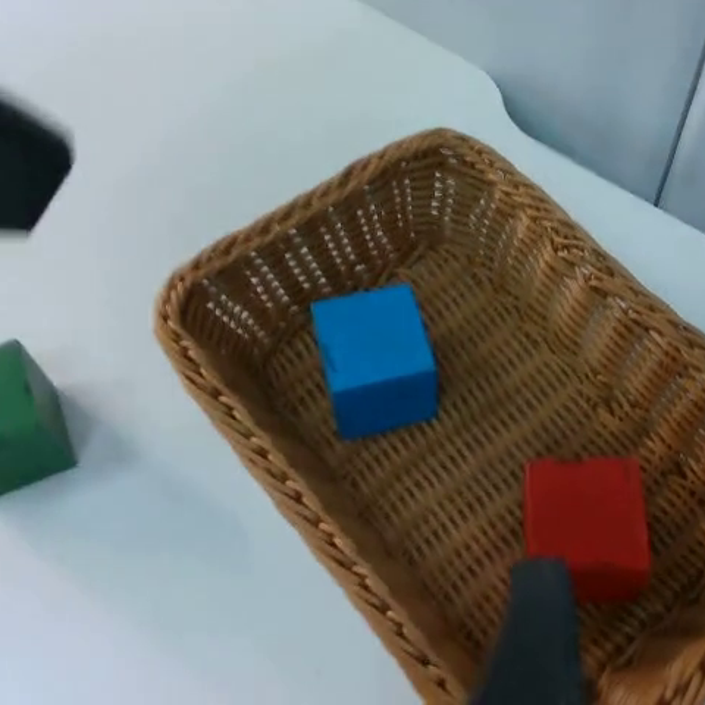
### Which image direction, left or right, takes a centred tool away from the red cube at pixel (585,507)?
left

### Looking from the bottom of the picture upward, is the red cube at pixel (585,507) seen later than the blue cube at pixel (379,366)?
no

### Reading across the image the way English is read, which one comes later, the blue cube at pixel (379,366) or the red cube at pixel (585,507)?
the red cube

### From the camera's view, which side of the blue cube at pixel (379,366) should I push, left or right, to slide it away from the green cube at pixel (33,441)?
left

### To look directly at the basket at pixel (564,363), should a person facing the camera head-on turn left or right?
left

